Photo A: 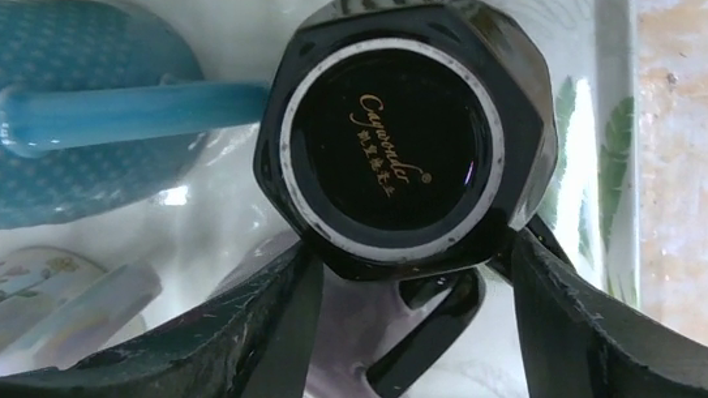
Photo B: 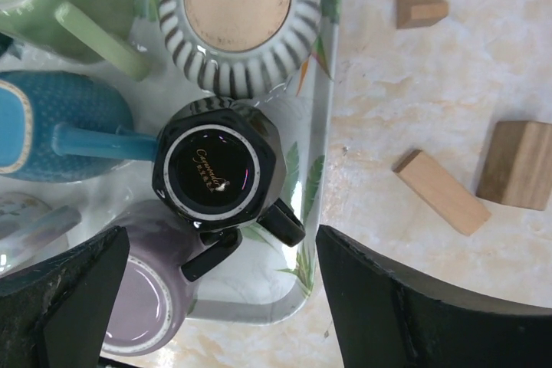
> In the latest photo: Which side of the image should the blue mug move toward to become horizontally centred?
right
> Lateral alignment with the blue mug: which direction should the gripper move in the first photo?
left
